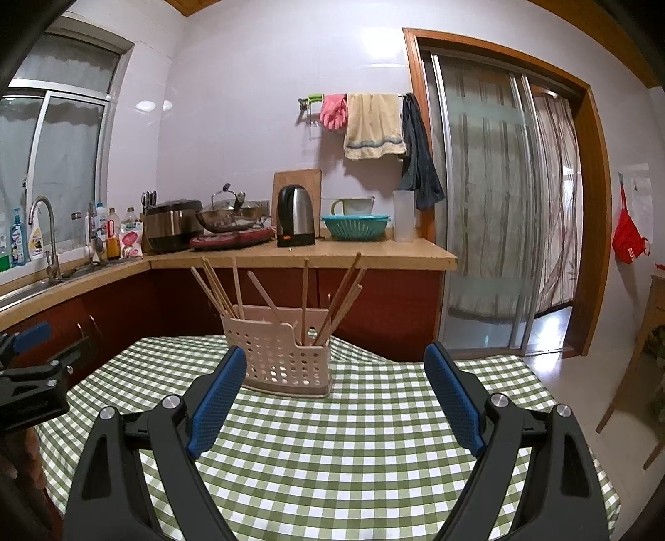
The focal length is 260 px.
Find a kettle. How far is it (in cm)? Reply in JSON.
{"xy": [294, 203], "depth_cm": 87.6}
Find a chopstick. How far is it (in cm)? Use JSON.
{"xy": [303, 333], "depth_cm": 40.8}
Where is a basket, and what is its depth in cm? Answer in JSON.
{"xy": [282, 367], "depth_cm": 40.6}
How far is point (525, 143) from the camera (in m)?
1.091
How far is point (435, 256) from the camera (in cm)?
67.4
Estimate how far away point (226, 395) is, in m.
0.083
